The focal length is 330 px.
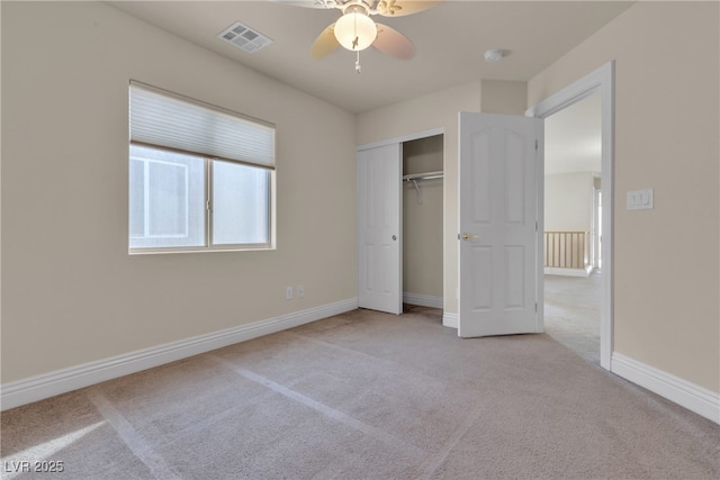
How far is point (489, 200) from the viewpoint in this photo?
307cm

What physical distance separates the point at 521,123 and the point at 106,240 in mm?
3496

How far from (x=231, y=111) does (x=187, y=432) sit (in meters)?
2.43

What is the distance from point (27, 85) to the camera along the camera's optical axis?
1.87 metres

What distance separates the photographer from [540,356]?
2584 mm

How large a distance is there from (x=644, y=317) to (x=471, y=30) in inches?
90.2

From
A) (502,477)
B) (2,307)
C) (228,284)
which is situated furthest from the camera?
(228,284)

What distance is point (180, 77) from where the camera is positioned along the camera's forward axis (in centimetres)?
255

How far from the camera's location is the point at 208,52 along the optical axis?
2.72m

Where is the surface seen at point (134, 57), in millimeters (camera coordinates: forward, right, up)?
(2297, -1572, 1270)

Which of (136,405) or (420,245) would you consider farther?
(420,245)

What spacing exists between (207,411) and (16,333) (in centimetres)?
117

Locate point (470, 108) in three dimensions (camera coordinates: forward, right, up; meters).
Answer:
(3.32, 1.12, 1.33)

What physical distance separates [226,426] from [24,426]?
101cm

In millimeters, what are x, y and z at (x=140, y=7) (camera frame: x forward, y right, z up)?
(2197, -1466, 1553)

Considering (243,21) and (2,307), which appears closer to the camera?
(2,307)

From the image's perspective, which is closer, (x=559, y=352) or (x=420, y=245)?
(x=559, y=352)

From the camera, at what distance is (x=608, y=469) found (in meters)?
1.33

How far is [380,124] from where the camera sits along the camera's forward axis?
13.3 ft

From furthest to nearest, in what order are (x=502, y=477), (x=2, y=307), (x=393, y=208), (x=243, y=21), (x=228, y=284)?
1. (x=393, y=208)
2. (x=228, y=284)
3. (x=243, y=21)
4. (x=2, y=307)
5. (x=502, y=477)

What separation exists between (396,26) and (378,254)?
245 cm

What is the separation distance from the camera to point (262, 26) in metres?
2.39

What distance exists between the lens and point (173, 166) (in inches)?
99.8
